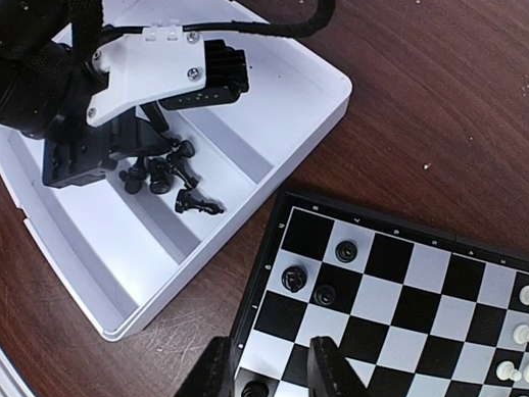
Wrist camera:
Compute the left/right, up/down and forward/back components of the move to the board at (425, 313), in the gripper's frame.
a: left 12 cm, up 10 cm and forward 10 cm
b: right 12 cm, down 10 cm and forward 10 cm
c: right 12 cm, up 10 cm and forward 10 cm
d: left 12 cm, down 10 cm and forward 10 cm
b: right 12 cm, down 10 cm and forward 10 cm
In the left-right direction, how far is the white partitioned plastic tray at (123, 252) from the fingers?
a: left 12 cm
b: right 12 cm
a: left 12 cm
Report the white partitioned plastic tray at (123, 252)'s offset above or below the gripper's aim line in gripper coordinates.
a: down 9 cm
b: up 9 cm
a: down 9 cm
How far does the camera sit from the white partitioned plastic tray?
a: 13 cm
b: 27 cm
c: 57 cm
b: 27 cm
